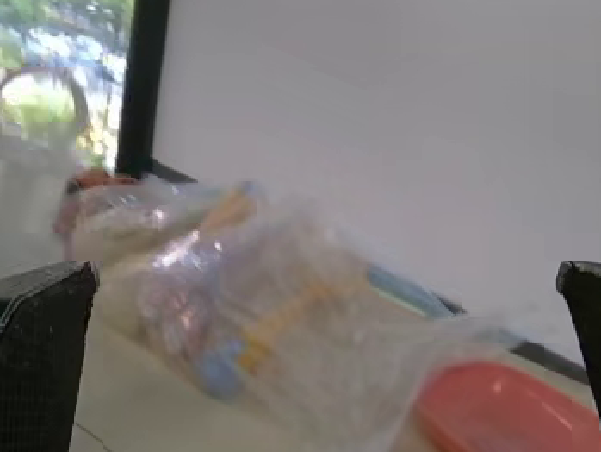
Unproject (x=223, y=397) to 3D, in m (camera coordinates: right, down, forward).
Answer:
(-0.056, 0.124, 0.484)

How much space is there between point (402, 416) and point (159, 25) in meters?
0.652

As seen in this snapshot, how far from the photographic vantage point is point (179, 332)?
1.663 feet

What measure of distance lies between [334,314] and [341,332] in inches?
1.47

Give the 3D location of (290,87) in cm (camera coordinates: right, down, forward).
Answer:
(-1.3, -16.2, 81.2)

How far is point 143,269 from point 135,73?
464 millimetres

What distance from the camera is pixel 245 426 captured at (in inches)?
18.43

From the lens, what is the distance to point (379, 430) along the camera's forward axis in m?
0.451

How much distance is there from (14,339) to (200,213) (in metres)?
0.555

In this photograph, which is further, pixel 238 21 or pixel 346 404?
pixel 238 21

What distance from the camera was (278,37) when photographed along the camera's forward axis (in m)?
0.815

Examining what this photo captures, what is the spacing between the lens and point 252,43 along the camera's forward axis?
83.5 centimetres

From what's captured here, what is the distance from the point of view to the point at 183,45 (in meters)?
0.890

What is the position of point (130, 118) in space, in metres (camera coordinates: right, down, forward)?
(-0.237, -0.149, 0.940)

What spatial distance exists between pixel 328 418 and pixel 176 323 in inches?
5.43

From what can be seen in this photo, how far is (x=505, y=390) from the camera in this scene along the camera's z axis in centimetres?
55.3

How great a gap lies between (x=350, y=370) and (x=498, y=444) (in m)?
0.119

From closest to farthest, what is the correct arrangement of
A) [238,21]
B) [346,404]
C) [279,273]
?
[346,404] < [279,273] < [238,21]

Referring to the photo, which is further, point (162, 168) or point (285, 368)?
point (162, 168)

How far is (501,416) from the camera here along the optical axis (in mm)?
522

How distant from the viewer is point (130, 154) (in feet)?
3.129

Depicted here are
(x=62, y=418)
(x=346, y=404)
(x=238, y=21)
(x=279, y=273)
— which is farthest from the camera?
(x=238, y=21)
